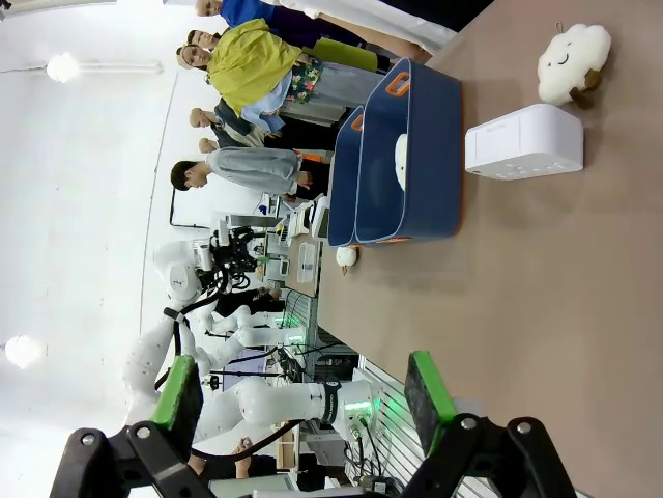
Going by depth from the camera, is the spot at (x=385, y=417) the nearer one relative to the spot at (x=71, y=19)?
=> yes
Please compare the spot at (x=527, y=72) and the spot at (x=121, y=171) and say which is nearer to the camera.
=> the spot at (x=527, y=72)
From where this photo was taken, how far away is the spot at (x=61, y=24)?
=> approx. 10.2 feet
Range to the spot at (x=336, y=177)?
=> approx. 2.8 feet
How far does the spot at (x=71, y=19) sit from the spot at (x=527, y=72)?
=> approx. 16.6 feet
